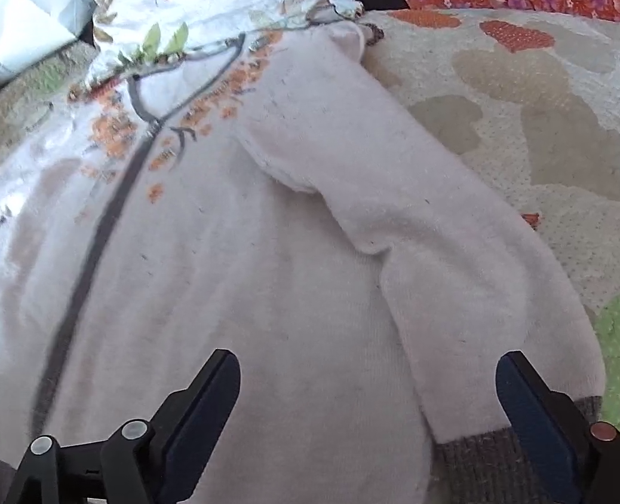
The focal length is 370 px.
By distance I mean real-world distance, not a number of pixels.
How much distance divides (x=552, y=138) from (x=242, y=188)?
22.8 centimetres

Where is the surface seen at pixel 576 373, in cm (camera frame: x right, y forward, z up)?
(11.0, 11.9, -5.2)

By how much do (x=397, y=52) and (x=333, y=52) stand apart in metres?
0.108

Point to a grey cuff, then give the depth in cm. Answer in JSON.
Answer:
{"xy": [500, 493], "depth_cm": 10.3}

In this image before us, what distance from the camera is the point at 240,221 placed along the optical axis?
21.6 centimetres

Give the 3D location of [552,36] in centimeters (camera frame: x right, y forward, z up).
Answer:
(26.9, 30.2, 25.5)

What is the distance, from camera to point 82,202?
0.955ft

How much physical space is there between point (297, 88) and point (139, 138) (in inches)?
7.54

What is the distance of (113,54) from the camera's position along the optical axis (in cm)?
45.6

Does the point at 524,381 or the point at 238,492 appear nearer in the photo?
the point at 524,381

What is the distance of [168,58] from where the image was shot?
0.453 metres

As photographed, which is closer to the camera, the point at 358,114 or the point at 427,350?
the point at 427,350

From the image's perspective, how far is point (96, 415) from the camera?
0.530 ft

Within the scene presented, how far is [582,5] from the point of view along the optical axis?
0.336m

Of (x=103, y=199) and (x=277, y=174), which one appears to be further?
(x=103, y=199)

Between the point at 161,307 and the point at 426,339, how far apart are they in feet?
0.465

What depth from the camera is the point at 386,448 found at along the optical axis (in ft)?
0.423

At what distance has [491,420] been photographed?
0.408 feet
